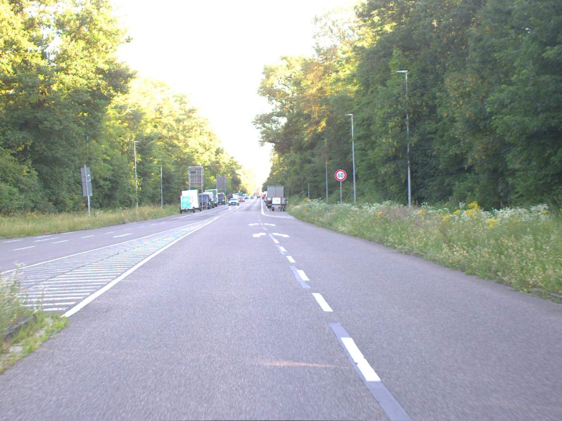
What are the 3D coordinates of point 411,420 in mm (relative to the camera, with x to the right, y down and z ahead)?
(897, 1439, 8299)

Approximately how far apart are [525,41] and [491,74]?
216 inches

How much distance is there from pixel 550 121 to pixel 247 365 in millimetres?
26929

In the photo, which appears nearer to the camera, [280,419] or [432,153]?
[280,419]

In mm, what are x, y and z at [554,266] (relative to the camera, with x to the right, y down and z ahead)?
(4415, 905, 19558)

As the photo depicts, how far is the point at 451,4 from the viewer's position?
218ft

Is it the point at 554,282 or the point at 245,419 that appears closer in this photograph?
the point at 245,419

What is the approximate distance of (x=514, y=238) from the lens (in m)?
22.2

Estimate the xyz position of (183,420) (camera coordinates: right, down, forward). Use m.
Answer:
(-0.67, 1.43, 8.25)

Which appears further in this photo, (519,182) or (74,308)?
(519,182)

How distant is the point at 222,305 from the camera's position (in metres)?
16.7

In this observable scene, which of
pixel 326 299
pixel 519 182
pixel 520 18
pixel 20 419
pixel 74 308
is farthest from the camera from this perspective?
pixel 519 182

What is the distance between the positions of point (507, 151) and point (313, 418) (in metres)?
40.0

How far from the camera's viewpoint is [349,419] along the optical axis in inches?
329

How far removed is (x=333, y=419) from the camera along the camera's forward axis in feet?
27.4

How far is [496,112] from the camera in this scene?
148 feet

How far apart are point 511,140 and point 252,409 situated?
38.7 meters

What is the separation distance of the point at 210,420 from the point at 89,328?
19.8 feet

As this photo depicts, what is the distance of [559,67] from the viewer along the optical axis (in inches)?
1497

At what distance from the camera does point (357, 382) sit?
393 inches

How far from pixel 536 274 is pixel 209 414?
12.6 m

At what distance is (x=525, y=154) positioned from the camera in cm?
3981

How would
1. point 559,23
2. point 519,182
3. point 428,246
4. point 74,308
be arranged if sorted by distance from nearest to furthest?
point 74,308 → point 428,246 → point 559,23 → point 519,182
